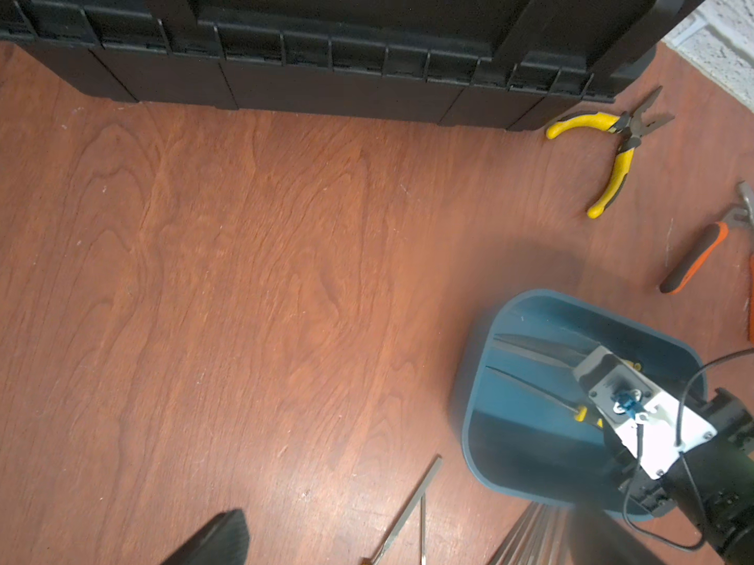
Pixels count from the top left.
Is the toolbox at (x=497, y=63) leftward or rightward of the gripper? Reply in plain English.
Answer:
The answer is right.
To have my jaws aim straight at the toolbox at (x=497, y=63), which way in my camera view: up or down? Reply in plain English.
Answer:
Up, in the camera frame.
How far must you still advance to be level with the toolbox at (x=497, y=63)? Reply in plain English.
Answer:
Close to 0.209 metres.
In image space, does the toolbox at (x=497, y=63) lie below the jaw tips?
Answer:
No.
